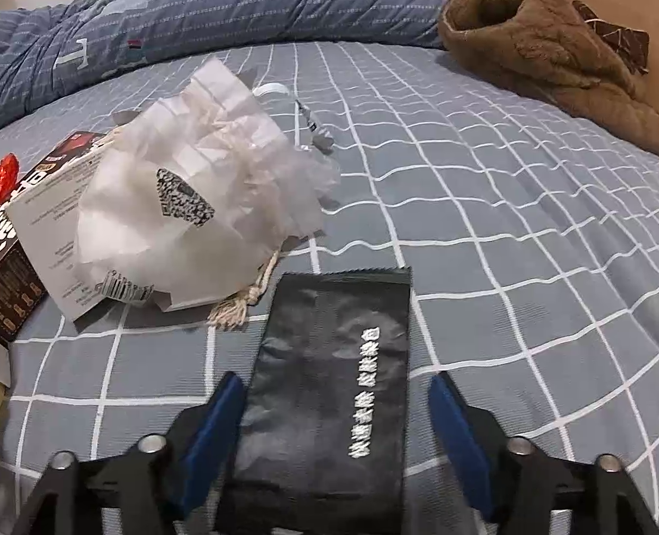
In camera coordinates, the flat black sachet seen at x=332, y=408 has a depth of 11 cm.
The camera sees the spot at x=590, y=413 at a depth of 11 cm.
In this image, the depth of the spot at x=532, y=416 is roughly 11 cm.
In camera coordinates, the crumpled white bag seen at x=185, y=213 has a depth of 12 cm.
The camera's distance to the checked bedsheet seen at x=549, y=245 comes out to 18 cm.
The camera sees the spot at x=425, y=259 at a depth of 17 cm.
